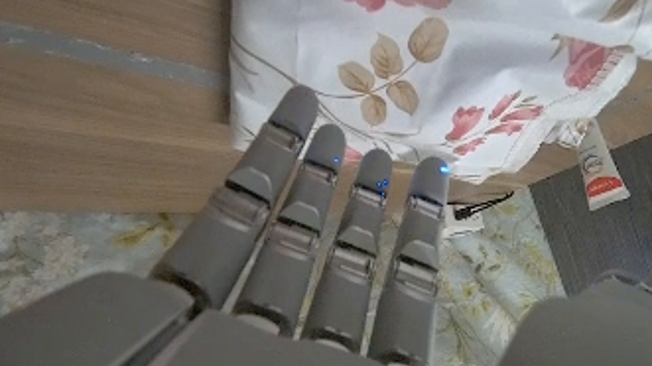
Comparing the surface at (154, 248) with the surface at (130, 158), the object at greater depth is the surface at (154, 248).
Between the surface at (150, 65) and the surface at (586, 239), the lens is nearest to the surface at (150, 65).
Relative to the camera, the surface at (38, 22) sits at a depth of 26 centimeters.
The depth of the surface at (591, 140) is 45 centimeters.
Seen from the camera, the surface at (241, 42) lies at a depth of 26 centimeters.
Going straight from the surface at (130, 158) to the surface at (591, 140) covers 45 centimeters.
